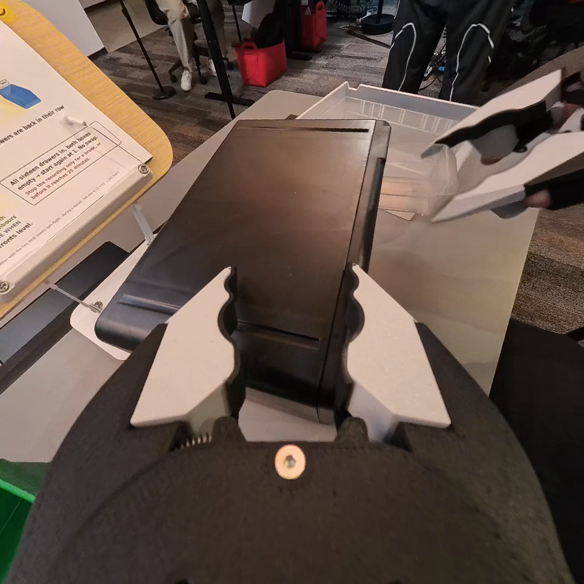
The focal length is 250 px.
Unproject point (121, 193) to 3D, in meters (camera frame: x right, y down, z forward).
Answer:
(-0.203, -0.117, 0.291)

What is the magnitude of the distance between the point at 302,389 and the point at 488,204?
20.7 cm

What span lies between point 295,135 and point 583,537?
0.47 meters

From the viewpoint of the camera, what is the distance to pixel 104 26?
353.2 cm

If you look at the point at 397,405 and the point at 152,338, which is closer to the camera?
the point at 397,405

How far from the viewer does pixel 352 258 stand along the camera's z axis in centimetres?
15.6

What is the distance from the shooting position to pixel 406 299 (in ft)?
1.22

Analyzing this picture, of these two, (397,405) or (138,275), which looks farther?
(138,275)

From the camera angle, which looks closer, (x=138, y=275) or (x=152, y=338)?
(x=152, y=338)

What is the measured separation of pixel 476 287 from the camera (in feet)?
1.21

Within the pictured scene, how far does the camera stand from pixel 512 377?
0.31 m

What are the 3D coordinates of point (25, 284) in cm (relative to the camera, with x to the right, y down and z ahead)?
(-26.8, -0.8, 24.6)

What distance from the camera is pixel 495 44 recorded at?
40.55 inches

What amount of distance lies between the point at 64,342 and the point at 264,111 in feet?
2.45

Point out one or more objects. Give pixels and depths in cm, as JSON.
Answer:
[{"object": "wooden board", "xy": [159, 141], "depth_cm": 34.2}, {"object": "black plastic drawer cabinet", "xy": [268, 221], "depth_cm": 18.1}]

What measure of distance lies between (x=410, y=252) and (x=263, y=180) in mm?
307

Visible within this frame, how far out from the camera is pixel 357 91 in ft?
1.74

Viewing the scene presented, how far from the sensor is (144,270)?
17.3 centimetres
